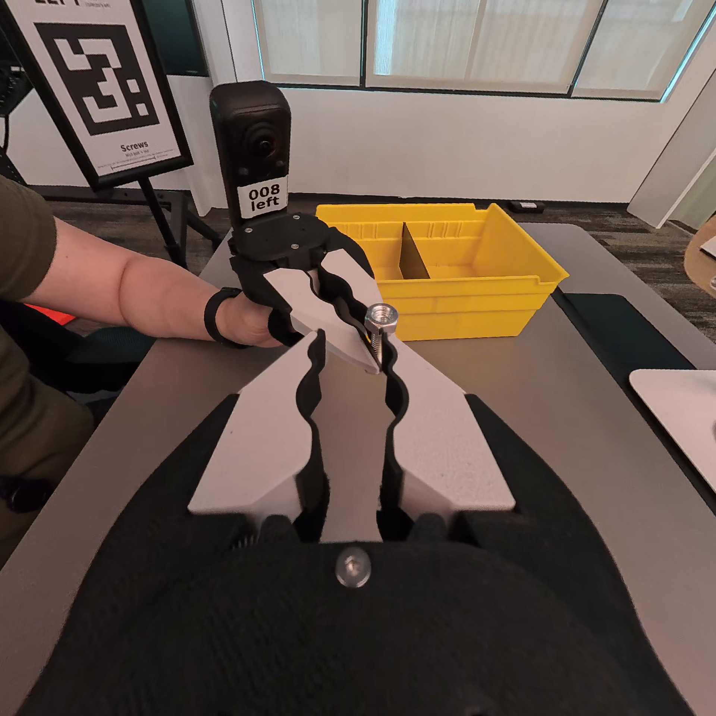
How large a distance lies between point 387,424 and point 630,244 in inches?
117.52

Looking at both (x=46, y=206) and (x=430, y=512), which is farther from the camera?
(x=46, y=206)

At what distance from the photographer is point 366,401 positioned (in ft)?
1.100

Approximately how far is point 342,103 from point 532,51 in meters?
1.362

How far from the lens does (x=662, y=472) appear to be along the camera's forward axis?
0.944 ft

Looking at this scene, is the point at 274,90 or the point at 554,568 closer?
the point at 554,568

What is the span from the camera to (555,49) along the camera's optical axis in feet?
6.836

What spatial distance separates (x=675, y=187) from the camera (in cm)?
234.8

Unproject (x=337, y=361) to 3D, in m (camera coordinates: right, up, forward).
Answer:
(-0.026, -0.004, 0.376)

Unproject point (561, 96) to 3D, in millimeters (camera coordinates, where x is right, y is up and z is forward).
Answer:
(1525, 1961, 2252)

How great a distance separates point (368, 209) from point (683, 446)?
0.472m

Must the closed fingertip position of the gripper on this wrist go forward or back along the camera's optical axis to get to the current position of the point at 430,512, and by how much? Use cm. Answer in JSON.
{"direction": "back", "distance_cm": 8.6}

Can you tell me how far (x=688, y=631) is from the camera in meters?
0.209

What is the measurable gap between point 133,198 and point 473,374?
172.1 cm

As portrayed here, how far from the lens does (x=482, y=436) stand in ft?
0.257

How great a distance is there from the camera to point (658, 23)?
199.8 centimetres

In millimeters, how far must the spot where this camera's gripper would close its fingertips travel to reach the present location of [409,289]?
195

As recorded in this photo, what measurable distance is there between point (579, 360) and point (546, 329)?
0.061m

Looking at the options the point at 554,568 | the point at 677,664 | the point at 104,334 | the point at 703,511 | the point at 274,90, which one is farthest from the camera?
the point at 104,334

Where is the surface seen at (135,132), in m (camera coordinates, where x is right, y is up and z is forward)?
(-0.481, 0.488, 0.650)

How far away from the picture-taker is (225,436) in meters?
0.079

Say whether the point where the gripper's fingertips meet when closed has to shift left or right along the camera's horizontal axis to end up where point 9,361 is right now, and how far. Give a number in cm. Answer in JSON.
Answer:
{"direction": "left", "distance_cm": 36.8}

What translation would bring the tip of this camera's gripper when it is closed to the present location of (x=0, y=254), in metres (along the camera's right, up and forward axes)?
(-0.342, 0.084, 0.136)

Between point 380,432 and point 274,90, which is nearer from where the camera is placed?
point 274,90

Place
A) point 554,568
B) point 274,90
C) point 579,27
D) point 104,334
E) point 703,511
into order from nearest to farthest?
point 554,568 < point 274,90 < point 703,511 < point 104,334 < point 579,27

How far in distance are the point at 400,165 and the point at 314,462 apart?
296.2 centimetres

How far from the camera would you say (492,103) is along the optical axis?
2235 millimetres
